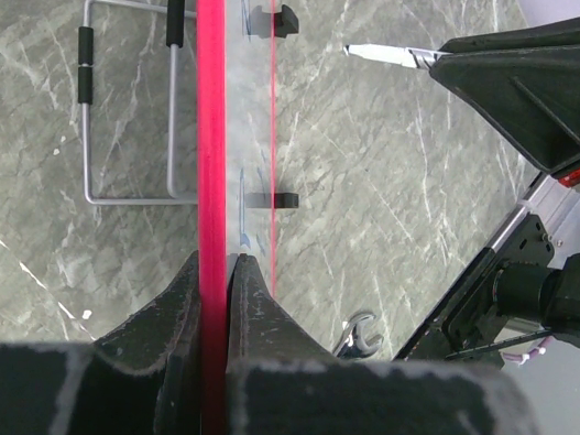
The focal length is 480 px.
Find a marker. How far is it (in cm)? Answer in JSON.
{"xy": [416, 58], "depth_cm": 24.5}
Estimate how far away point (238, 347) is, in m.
0.079
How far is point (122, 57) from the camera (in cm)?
36.0
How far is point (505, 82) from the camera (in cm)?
22.8
